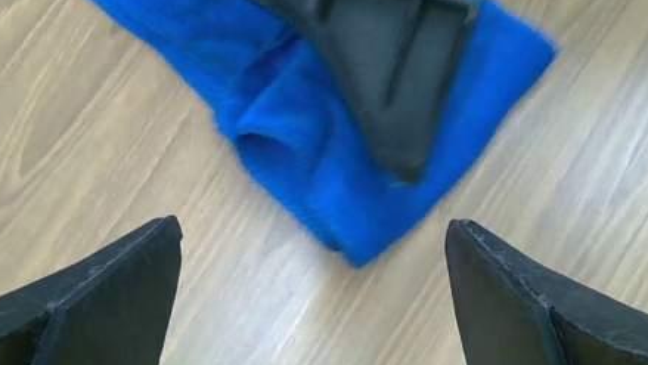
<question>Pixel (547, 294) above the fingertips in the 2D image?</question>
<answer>No.</answer>
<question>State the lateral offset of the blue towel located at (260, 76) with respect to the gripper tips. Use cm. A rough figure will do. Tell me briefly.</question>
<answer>Approximately 3 centimeters to the left.</answer>
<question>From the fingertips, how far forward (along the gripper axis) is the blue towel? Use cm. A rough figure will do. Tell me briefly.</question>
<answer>16 centimeters from the fingertips.</answer>
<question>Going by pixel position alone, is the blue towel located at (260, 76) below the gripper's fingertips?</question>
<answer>No.</answer>
